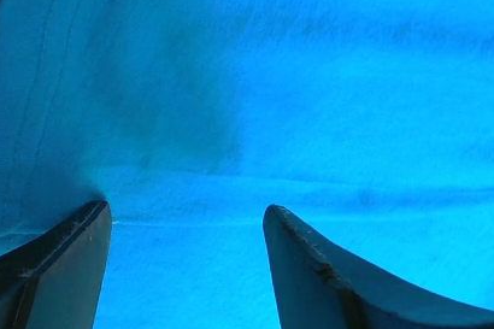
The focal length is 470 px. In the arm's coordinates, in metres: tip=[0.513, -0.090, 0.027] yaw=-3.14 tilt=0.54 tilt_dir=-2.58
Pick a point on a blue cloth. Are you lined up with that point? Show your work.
Blue cloth: at (216, 40)
Spot straight below the gripper: (165, 189)
Gap right in the image ≈ 0.017 m
Gap up in the image ≈ 0.050 m
Image right, in the arm's axes = (cos(yaw), sin(yaw)) = (cos(-3.14), sin(-3.14)) = (-1.000, -0.002)
Image up, in the arm's axes = (-sin(yaw), cos(yaw)) = (0.002, -1.000)
Move = gap right * image right + gap up * image up = 0.017 * (-1.000, -0.002) + 0.050 * (0.002, -1.000) = (-0.017, -0.050) m
Target = tip + move = (0.513, -0.090) + (-0.017, -0.050) = (0.496, -0.140) m
Length of the move = sqrt((-0.017)^2 + (-0.050)^2) = 0.053 m
Lined up (within 0.02 m)? 0.053 >= 0.02, so no
